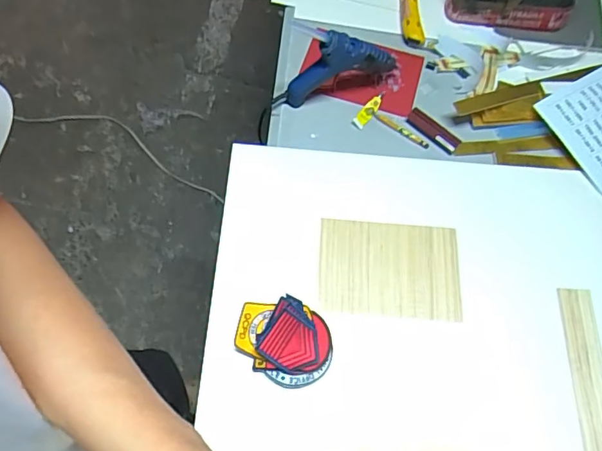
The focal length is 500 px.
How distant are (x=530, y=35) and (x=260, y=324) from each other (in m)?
0.71

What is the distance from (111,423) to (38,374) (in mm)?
53

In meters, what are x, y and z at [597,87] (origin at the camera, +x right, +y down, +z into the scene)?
(0.495, -0.231, 0.836)

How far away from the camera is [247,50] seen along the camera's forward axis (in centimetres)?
171.7

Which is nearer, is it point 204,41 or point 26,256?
point 26,256

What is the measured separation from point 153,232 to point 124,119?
0.42m

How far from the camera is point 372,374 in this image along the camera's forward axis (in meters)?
0.65

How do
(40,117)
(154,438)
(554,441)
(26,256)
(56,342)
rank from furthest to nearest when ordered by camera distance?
(40,117), (554,441), (26,256), (56,342), (154,438)

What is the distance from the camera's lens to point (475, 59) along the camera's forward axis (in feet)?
2.87

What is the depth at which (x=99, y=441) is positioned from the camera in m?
0.26

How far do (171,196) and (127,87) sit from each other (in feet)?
1.46

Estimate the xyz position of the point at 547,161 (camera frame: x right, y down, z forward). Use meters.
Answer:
(0.391, -0.102, 0.795)

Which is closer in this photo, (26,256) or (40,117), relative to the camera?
(26,256)

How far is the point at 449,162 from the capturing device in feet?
2.55

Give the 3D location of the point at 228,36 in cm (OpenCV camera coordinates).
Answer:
(-25.6, -66.2, 175.2)

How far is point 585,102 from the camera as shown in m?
0.82

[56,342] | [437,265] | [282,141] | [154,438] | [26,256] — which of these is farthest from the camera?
[282,141]

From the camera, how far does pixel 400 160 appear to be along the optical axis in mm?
778

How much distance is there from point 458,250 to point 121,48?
1409mm

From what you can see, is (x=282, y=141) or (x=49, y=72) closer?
(x=282, y=141)

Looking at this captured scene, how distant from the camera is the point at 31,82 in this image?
1724 mm

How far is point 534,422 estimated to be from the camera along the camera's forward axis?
2.002 ft

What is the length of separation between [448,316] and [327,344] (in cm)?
17.2
